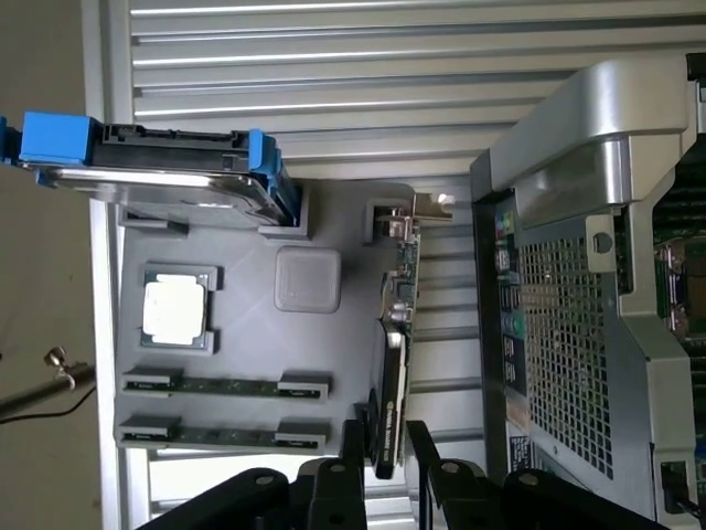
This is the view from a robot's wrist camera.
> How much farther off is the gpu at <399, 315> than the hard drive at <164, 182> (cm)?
7 centimetres.
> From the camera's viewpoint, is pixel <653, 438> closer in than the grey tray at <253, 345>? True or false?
True.
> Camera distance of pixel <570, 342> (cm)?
22 centimetres.
